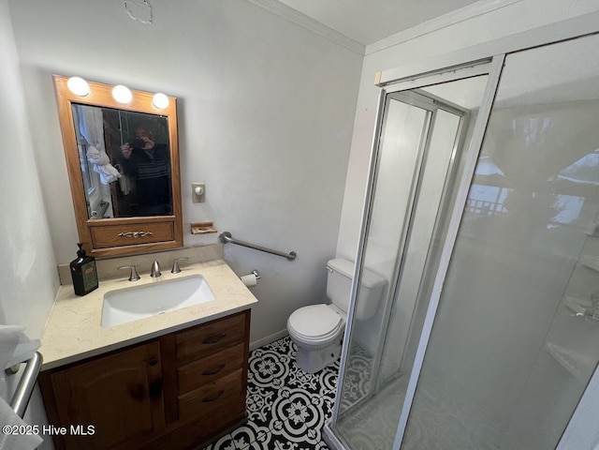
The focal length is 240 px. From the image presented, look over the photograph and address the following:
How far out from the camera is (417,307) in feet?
5.02

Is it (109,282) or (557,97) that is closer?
(557,97)

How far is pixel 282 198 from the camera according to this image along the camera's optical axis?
1.78 meters

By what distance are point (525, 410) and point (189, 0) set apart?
8.24 feet

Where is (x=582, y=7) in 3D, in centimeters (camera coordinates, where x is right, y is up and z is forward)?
(115, 88, 97)

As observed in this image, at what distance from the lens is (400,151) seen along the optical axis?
1.39 m

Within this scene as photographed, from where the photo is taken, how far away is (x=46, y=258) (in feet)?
3.36

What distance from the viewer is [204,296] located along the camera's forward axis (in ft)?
4.39

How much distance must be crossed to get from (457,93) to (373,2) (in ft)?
2.35

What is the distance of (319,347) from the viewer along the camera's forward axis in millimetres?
1629

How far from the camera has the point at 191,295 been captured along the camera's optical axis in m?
1.39

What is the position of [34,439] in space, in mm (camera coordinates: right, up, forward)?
(-529, -427, 476)

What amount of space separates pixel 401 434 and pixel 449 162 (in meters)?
1.36

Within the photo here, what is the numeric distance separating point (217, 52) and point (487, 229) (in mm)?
1682

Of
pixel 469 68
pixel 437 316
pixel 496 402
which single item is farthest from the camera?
pixel 496 402

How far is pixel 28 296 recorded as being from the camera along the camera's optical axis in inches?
32.4

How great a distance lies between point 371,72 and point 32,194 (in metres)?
2.07

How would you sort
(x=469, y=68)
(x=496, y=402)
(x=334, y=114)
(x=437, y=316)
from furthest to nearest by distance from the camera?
(x=334, y=114)
(x=496, y=402)
(x=437, y=316)
(x=469, y=68)

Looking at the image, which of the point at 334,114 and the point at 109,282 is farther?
the point at 334,114

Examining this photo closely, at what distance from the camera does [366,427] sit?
1.42m

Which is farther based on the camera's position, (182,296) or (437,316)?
(182,296)

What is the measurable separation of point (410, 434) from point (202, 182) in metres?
1.72

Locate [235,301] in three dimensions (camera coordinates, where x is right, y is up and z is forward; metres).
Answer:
(-0.32, -0.39, 1.21)
